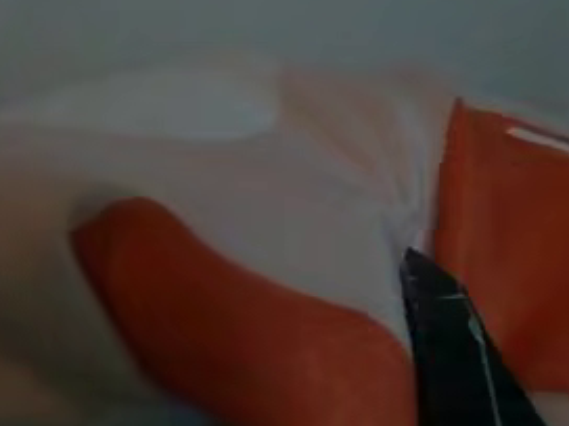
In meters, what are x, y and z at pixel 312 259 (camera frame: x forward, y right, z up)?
(0.074, 0.002, -0.004)

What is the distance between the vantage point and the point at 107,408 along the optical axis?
76 millimetres

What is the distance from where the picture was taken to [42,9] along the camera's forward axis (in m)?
0.411

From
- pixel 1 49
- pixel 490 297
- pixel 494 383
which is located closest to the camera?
pixel 494 383

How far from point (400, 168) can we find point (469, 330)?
0.051 meters

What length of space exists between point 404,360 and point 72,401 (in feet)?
0.099

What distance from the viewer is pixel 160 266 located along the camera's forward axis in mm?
70

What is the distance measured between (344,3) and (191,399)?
382mm

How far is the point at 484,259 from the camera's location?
0.379 ft

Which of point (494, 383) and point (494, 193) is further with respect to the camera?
point (494, 193)

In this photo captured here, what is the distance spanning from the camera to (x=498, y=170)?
133 millimetres

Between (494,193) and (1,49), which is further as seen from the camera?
(1,49)

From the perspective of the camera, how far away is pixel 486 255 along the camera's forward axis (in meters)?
0.116

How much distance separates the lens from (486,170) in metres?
0.132

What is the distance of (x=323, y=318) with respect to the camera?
68mm

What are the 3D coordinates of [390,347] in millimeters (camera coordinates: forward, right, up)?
(69, 9, -11)

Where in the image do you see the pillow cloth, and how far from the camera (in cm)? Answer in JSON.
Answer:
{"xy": [258, 383], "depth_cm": 6.5}

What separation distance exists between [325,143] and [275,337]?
57 millimetres
